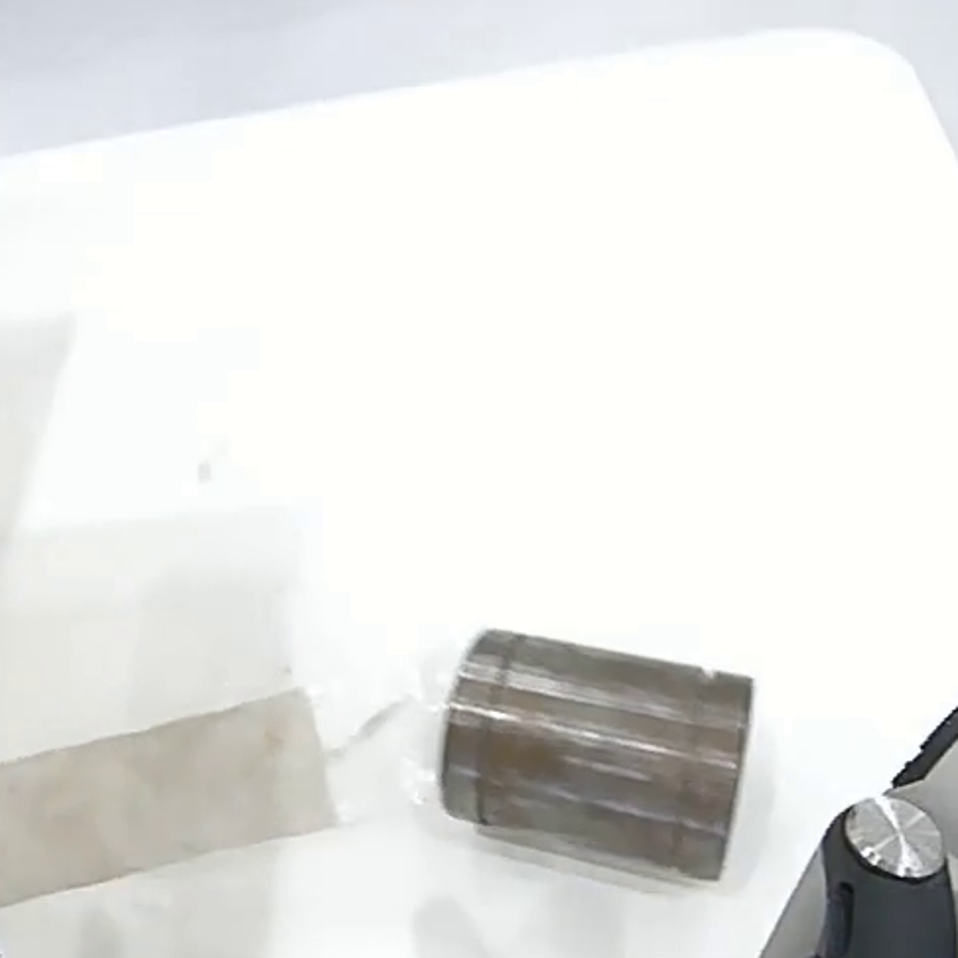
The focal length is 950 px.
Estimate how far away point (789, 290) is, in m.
0.351
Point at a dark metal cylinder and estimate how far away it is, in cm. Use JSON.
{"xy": [598, 757], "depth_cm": 22.3}
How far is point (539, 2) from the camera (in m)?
1.699
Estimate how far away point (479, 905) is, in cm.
26.1
